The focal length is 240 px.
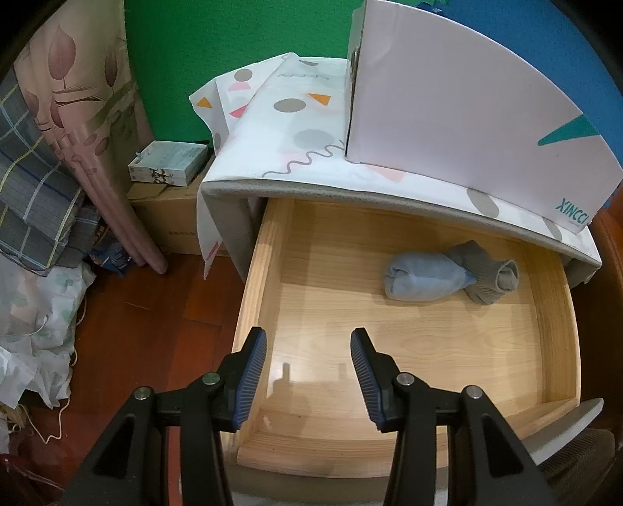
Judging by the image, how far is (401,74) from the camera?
89 mm

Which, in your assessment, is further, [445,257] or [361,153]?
[445,257]

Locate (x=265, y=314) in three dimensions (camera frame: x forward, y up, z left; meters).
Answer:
(0.194, -0.039, 0.036)

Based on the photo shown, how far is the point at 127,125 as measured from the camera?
346 mm

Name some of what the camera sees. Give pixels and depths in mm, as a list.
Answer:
- patterned cloth (296, 129): 172 mm
- drawer (428, 343): 230 mm
- white box (467, 101): 90 mm

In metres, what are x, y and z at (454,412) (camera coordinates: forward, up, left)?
(0.061, -0.050, -0.051)

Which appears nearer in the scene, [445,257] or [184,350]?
[445,257]

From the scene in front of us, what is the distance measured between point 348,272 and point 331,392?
0.433ft

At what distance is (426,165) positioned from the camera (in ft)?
0.460

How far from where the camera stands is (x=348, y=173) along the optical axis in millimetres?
145

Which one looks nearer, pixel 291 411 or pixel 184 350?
pixel 291 411

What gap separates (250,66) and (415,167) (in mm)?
367

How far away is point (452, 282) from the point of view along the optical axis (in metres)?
0.215

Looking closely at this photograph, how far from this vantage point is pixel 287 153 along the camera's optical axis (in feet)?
0.507

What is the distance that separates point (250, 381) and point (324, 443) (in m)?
0.140

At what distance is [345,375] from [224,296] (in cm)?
44.1

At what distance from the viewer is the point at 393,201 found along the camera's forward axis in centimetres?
14.0
